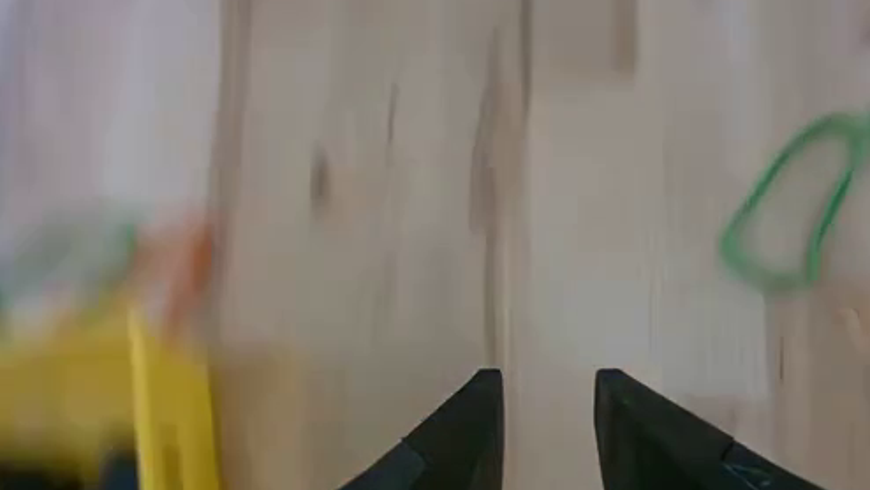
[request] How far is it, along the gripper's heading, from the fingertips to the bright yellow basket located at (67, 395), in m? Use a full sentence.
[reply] Along the tool axis, the bright yellow basket located at (67, 395) sits beyond the tool tip by 0.084m.
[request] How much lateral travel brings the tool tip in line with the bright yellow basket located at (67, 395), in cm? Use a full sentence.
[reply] The arm's lateral step to align the jaws with the bright yellow basket located at (67, 395) is 16.8cm to the left.
